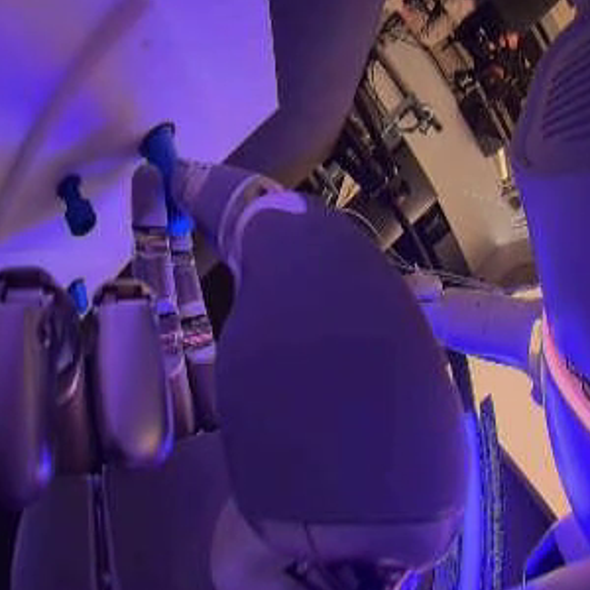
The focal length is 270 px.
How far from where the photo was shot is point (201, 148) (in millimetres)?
167

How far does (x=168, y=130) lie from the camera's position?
0.371 ft

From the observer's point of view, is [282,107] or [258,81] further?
[282,107]

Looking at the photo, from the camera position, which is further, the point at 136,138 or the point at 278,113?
the point at 278,113

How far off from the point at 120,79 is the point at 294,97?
18.5 centimetres

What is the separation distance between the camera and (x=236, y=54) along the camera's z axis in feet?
0.390

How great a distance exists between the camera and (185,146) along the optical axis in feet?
0.488

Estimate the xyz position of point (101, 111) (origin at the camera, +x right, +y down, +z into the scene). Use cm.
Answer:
(-7.4, -5.9, 7.5)

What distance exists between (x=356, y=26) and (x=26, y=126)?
252 mm

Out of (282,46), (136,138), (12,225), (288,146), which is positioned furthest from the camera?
(288,146)

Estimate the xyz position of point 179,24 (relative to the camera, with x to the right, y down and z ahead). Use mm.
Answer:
(-42, -88, 77)

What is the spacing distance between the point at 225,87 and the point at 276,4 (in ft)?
0.162

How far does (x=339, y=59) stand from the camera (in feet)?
0.736

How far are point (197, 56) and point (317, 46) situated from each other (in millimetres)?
123

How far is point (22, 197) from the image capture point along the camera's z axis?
0.220 feet

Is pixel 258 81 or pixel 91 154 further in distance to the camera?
pixel 258 81

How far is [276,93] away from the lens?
191 millimetres

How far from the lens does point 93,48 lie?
0.178 ft

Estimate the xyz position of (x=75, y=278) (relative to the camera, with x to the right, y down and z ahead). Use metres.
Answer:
(-0.162, -0.008, 0.153)

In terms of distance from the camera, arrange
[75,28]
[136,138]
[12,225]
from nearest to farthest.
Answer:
[75,28]
[12,225]
[136,138]

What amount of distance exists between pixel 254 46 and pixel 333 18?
0.267ft

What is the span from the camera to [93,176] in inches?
3.84

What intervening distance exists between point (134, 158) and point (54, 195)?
47 millimetres
